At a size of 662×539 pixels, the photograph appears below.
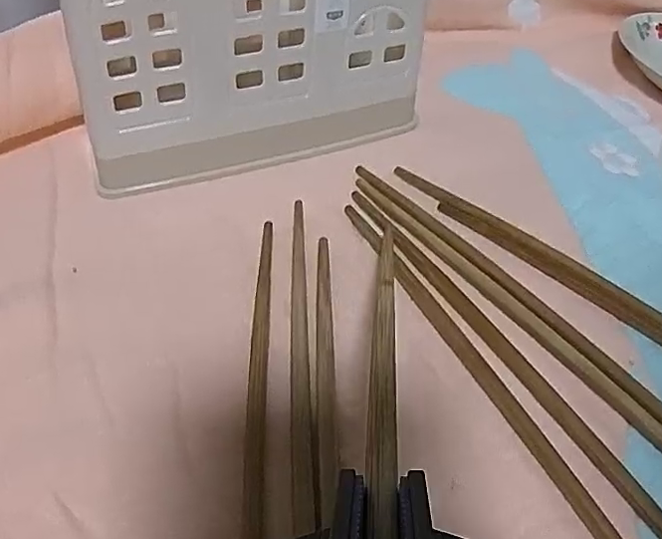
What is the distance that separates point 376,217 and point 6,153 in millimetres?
240

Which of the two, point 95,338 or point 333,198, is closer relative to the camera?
point 95,338

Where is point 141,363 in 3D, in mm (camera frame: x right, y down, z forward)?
(-76, 36, 237)

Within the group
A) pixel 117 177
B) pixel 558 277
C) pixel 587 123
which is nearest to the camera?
pixel 558 277

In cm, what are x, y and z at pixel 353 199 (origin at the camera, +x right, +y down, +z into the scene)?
(1.1, -3.6, 31.2)

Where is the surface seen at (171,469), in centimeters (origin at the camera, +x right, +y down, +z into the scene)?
(-5.7, 6.9, 20.3)

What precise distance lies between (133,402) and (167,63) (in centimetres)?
16.1

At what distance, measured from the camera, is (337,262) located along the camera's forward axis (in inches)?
11.05

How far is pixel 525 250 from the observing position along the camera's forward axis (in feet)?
0.938

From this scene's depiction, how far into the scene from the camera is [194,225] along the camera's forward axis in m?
0.299

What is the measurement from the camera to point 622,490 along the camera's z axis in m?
0.194

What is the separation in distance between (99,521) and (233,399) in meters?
0.069

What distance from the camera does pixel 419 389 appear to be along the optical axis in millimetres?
229

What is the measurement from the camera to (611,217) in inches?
12.30

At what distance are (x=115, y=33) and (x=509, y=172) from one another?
0.734 feet

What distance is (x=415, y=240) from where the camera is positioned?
291 mm

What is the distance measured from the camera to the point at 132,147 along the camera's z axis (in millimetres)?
303

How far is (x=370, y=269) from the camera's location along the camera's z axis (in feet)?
0.909

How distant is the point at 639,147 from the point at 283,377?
0.292 metres

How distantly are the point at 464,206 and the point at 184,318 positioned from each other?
0.149m

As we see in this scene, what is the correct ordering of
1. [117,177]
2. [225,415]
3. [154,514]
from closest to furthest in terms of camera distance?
[154,514], [225,415], [117,177]

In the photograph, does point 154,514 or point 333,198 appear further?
point 333,198

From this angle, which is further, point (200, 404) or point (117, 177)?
point (117, 177)
